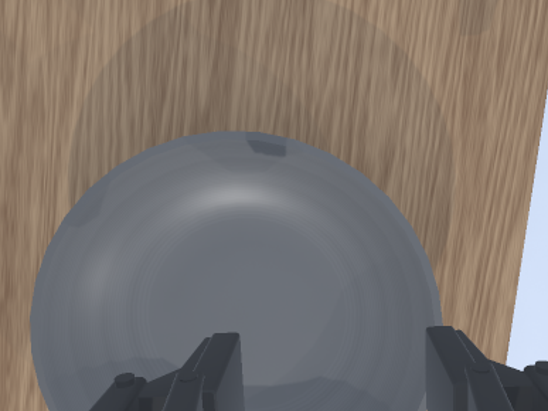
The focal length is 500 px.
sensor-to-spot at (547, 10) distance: 0.192 m
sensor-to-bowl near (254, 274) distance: 0.210 m
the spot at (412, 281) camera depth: 0.185 m
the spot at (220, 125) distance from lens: 0.209 m
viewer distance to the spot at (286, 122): 0.206 m
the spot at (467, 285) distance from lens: 0.206 m
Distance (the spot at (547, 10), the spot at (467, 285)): 0.117 m
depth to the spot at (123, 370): 0.212 m
